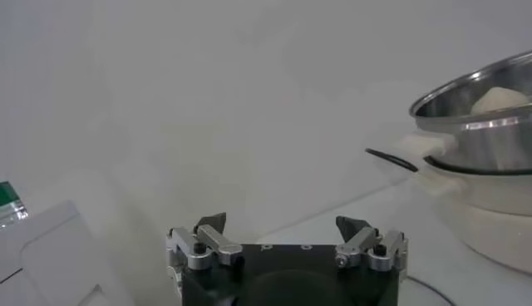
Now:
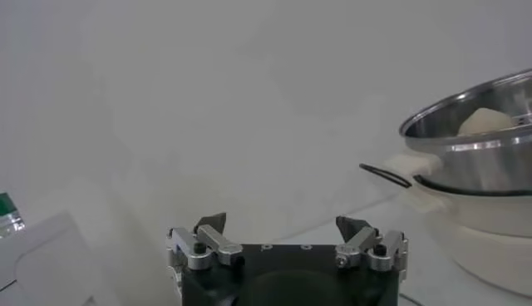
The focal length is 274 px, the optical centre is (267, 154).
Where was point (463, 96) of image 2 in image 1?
[477, 75]
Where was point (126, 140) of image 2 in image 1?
[127, 127]
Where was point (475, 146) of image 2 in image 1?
[491, 124]
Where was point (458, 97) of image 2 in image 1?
[471, 76]
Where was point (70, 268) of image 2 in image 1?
[75, 257]
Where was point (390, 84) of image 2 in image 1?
[397, 66]
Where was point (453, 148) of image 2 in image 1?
[467, 127]
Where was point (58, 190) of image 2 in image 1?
[60, 179]
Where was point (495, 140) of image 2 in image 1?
[511, 117]
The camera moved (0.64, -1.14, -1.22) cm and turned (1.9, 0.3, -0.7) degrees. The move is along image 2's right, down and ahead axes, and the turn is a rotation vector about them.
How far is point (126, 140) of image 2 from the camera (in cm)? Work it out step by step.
Same point in image 1: (127, 127)
Lens distortion: small
With the camera's turn undone = (127, 127) rotated by (-1.9, -0.3, 0.7) degrees = (126, 134)
Shift in y = 134 - 140 = -6 px, too small to triangulate
Depth by eye ≈ 68.1 cm
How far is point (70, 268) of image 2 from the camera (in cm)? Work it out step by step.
Same point in image 1: (75, 257)
Lens distortion: small
With the camera's turn undone = (75, 257) rotated by (-1.9, -0.3, 0.7) degrees = (69, 265)
Shift in y = 265 - 268 = -3 px, too small to triangulate
Depth by eye ≈ 57.5 cm
